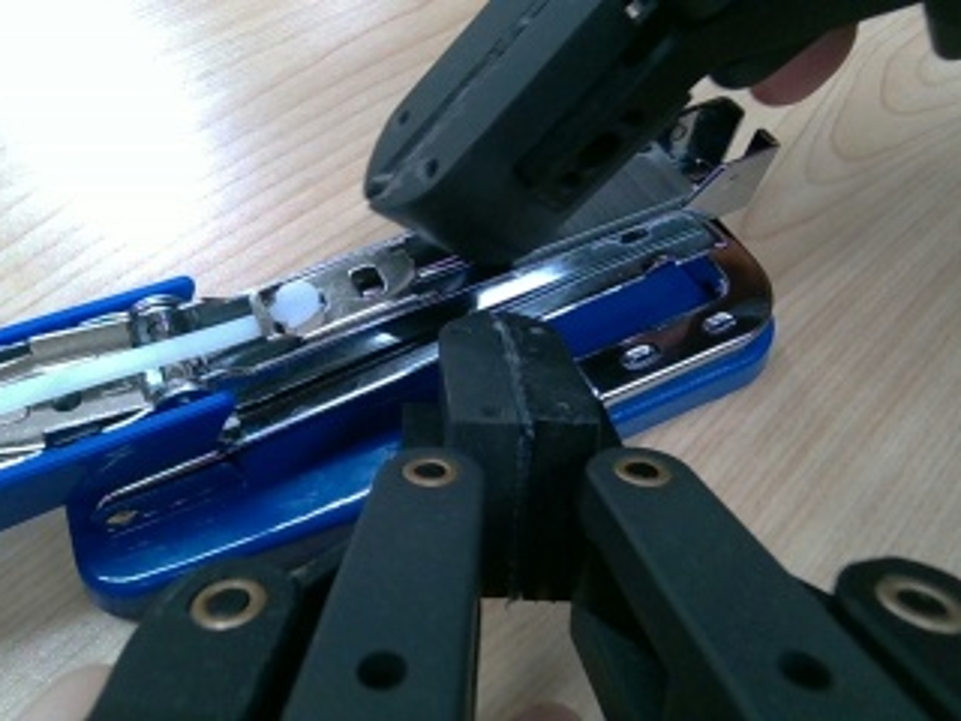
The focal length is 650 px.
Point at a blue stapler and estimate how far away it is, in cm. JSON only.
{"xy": [214, 440], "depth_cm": 9.7}
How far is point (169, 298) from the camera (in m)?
0.099
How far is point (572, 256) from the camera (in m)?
0.115
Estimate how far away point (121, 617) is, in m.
0.101
